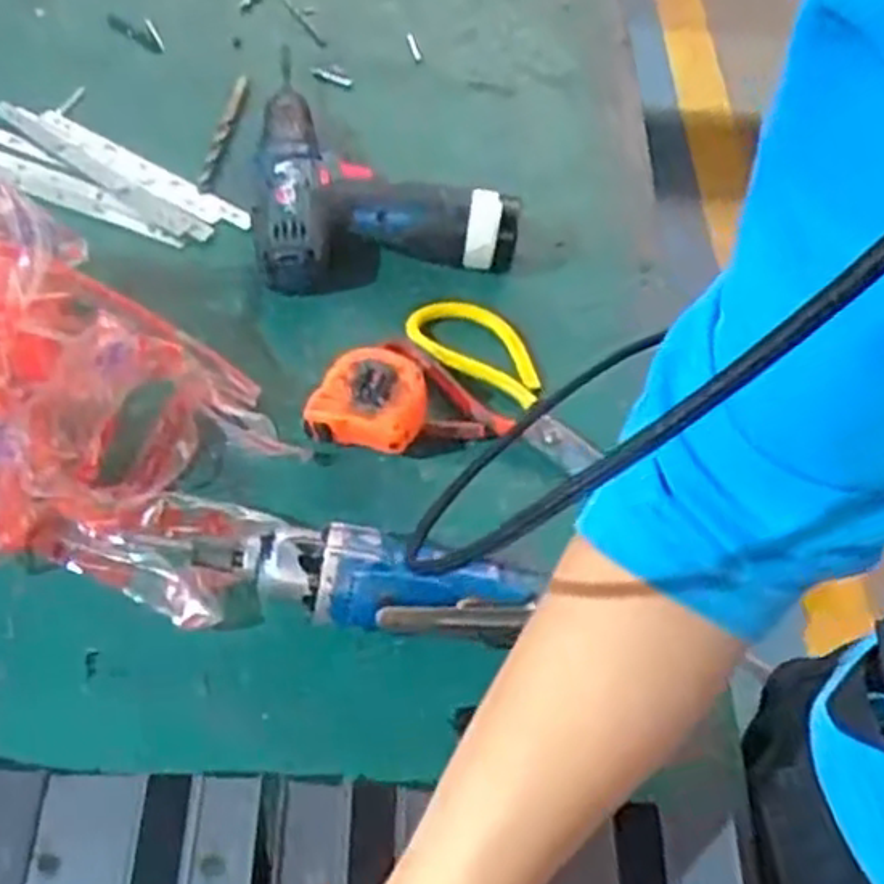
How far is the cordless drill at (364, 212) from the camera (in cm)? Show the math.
Opposite edges: (252, 204), (518, 204)
Physical span: about 19.9 cm
Apparent span = 518 - 252 = 266 px
Focal length: about 970 px
Depth = focal length * physical span / apparent span = 970 * 19.9 / 266 = 72.6 cm
